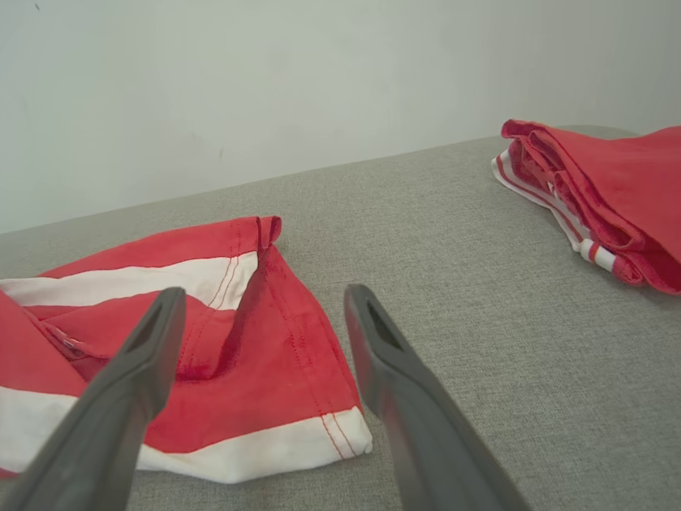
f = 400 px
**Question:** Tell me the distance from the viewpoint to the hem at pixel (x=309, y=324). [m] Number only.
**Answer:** 0.216

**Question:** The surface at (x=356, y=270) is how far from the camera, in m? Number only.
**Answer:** 0.269

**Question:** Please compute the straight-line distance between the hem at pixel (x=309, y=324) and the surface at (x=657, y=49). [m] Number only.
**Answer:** 0.695

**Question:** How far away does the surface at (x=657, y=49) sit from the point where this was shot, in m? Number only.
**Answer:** 0.625

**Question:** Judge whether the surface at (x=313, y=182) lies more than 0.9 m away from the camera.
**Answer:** no

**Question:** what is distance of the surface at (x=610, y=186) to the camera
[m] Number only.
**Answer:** 0.259

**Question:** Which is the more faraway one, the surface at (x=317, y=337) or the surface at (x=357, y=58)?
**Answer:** surface at (x=357, y=58)

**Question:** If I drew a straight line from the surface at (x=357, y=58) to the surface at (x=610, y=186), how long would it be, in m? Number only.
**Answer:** 0.420

